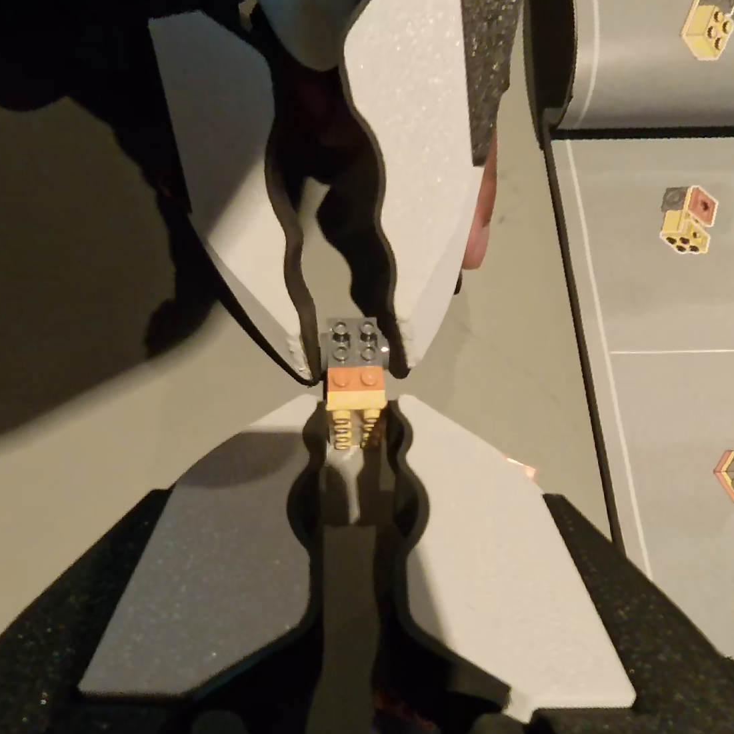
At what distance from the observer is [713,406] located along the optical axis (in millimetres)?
172

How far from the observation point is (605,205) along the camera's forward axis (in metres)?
0.203

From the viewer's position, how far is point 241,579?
74 mm

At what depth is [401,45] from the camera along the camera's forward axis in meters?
0.130

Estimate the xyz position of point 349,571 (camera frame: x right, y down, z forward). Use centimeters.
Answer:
(-0.5, 6.1, 14.9)

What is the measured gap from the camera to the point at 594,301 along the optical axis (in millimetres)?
186

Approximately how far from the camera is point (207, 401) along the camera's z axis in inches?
6.68

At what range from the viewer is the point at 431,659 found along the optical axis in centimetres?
6.5

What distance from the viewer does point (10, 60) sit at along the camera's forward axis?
22.7 cm

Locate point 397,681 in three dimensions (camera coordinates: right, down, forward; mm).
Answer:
(4, 46, 72)

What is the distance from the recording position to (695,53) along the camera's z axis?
19.4 cm

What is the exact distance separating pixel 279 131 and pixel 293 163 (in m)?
0.068

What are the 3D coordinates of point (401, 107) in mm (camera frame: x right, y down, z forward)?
(8, -58, 134)
